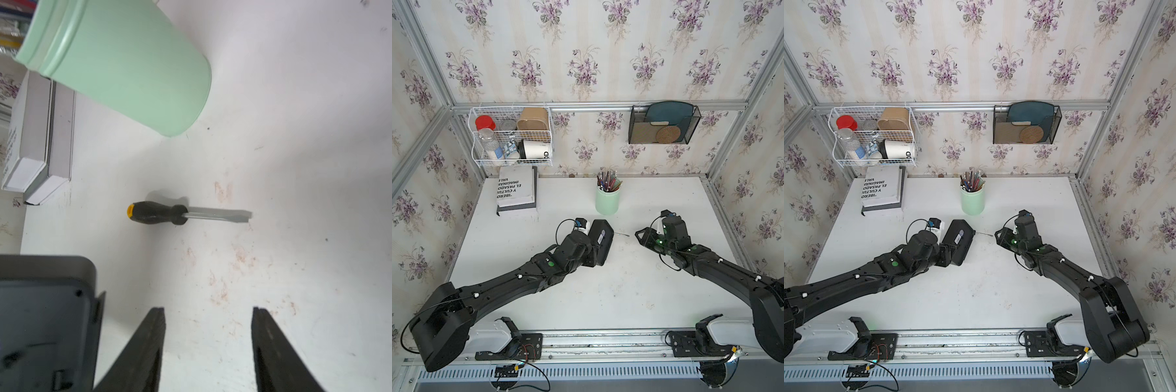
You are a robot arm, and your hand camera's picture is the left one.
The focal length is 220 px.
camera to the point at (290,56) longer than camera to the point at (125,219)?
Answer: No
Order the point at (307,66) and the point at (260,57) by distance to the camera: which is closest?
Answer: The nearer one is the point at (307,66).
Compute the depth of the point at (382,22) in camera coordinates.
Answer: 15.2 cm.
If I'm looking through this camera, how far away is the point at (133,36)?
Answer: Maybe 18.0 cm.
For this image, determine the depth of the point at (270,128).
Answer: That's 19.5 cm.
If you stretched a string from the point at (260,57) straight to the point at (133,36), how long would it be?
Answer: Just about 12.0 cm.
